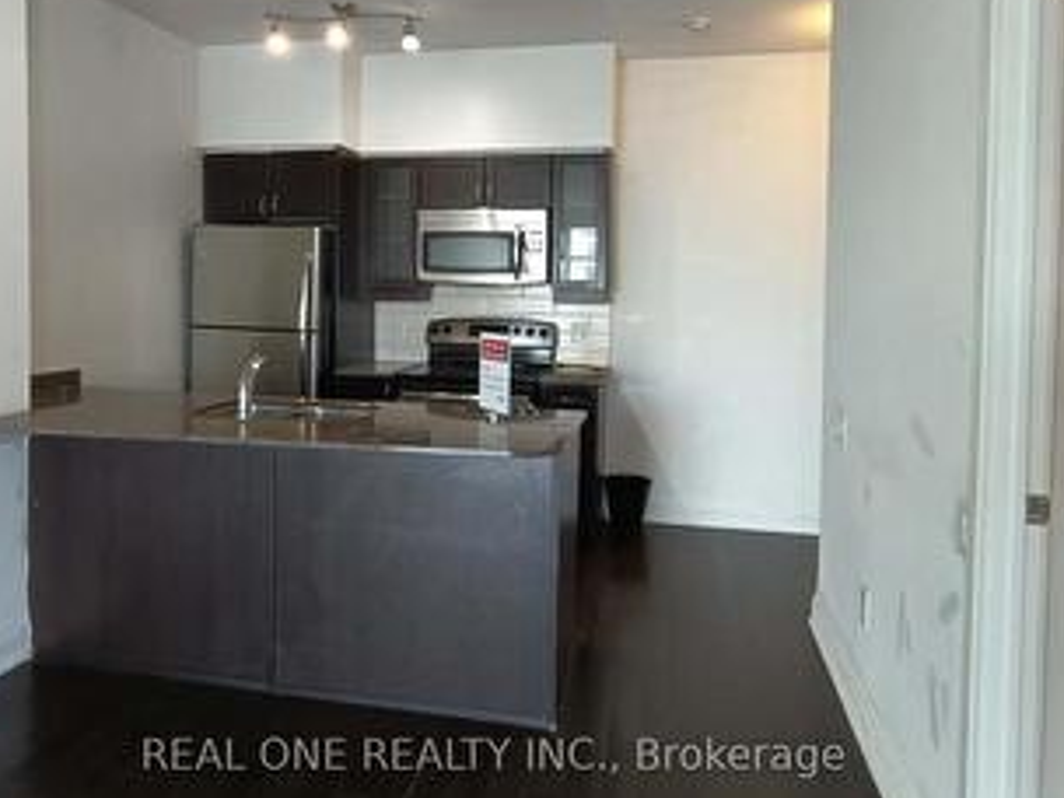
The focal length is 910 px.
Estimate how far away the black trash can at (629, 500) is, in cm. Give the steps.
Edges: (626, 473), (626, 534)
Actual span ≈ 34.2 cm
Span in pixels = 534 - 473 = 61 px
Depth = focal length × actual span / span in pixels = 910 × 34.2 / 61 = 510.2 cm
